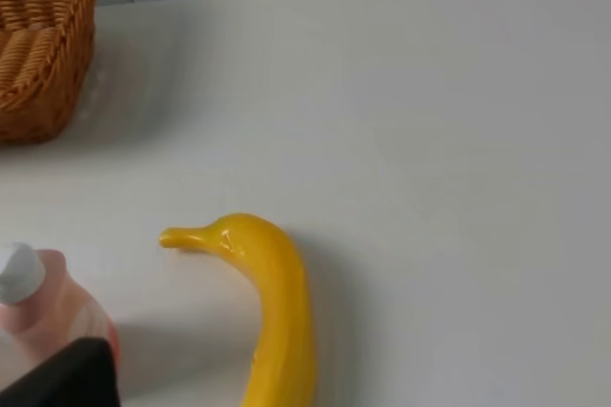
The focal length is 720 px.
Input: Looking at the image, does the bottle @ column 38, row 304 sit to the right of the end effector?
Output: No
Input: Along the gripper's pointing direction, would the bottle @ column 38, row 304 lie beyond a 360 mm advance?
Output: No
